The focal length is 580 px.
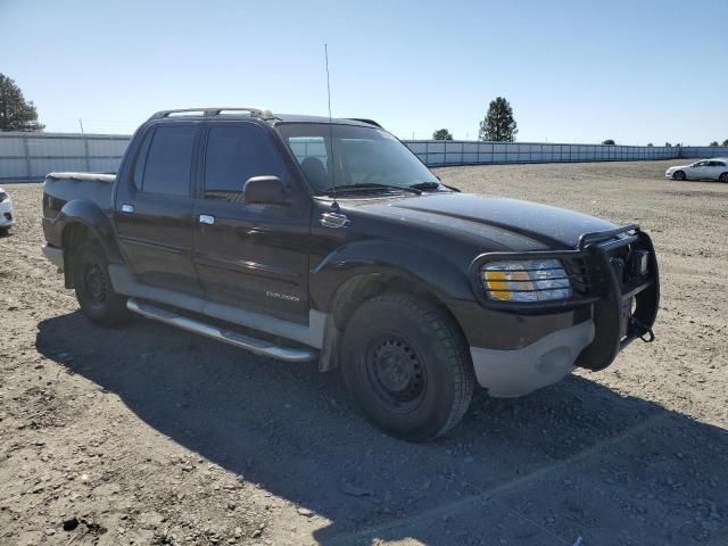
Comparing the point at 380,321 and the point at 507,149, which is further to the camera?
the point at 507,149

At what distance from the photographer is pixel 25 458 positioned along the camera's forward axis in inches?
130

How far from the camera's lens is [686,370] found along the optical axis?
15.0 feet

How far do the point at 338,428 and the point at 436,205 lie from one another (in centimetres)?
157

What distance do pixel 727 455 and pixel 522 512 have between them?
1.45 metres

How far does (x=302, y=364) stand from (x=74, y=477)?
1.99 metres

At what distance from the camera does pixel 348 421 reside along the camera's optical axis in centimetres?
381

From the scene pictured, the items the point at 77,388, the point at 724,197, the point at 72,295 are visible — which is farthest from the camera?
the point at 724,197

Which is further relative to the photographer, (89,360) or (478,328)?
(89,360)

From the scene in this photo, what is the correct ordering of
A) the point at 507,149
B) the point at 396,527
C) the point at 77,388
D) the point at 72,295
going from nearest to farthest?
1. the point at 396,527
2. the point at 77,388
3. the point at 72,295
4. the point at 507,149

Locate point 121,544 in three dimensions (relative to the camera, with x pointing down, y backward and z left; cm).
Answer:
(123, -262, 110)

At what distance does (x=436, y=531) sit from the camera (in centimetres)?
274

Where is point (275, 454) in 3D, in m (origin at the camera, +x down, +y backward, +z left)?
(1.07, -3.42, 0.52)

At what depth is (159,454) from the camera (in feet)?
11.1

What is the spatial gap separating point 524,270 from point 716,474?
5.22ft

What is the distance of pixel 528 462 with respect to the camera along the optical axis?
3340 millimetres

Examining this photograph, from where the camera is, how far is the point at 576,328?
3178mm

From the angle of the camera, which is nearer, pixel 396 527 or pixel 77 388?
pixel 396 527

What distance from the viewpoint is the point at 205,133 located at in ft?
14.9

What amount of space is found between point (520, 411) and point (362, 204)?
69.4 inches

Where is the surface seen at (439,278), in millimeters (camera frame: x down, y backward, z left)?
(28, -3146, -410)

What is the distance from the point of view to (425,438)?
11.3 ft

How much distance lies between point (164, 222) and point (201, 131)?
0.79 m
